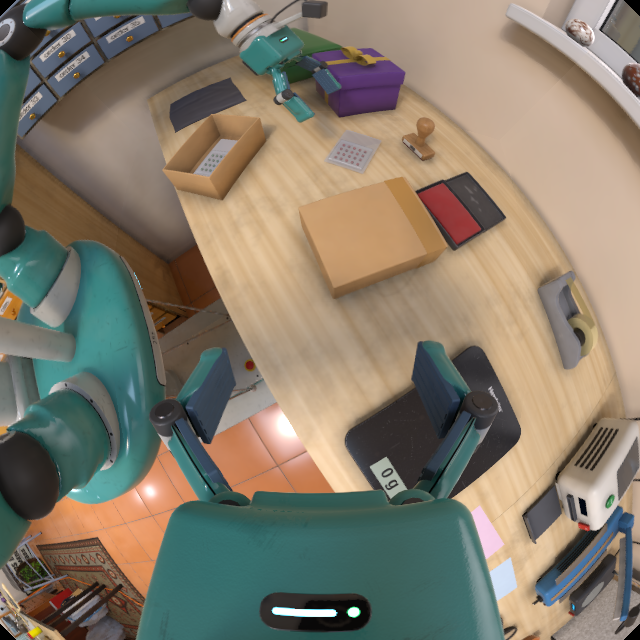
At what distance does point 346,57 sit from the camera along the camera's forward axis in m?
0.337

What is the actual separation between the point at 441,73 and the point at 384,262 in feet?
1.583

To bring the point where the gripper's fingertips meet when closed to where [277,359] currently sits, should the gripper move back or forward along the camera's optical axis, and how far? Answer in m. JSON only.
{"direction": "forward", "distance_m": 0.198}

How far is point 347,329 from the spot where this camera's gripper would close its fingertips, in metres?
0.205

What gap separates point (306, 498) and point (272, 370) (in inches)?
11.19

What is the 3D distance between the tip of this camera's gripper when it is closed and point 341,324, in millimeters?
206

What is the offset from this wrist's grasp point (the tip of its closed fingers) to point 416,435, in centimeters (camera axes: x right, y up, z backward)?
(11.7, -11.9, -15.6)

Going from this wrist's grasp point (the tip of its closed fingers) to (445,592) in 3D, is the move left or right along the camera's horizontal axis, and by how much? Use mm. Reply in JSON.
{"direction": "right", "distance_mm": 21}

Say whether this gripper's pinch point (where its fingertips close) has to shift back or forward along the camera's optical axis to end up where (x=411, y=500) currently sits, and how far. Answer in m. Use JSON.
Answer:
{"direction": "back", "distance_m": 0.080}

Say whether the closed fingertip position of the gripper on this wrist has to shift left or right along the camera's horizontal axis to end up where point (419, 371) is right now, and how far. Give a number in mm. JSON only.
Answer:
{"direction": "right", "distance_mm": 49}

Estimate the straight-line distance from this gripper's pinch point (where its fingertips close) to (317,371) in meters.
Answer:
0.198

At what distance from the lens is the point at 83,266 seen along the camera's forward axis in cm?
34.9

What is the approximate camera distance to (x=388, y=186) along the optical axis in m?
0.321

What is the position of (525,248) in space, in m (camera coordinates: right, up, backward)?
(0.356, 0.124, -0.353)

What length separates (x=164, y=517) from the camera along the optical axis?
102.8cm

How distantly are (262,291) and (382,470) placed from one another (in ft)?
0.913

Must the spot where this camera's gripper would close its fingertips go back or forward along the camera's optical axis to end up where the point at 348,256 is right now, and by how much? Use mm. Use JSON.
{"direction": "forward", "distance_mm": 168}

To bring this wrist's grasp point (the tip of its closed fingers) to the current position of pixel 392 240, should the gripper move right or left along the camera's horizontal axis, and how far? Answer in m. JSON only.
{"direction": "right", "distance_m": 0.087}

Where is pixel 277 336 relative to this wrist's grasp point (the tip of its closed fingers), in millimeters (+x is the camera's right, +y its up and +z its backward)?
(-56, 2, -203)

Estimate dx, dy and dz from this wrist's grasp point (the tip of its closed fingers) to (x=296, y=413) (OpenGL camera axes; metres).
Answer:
(-0.031, -0.094, -0.184)
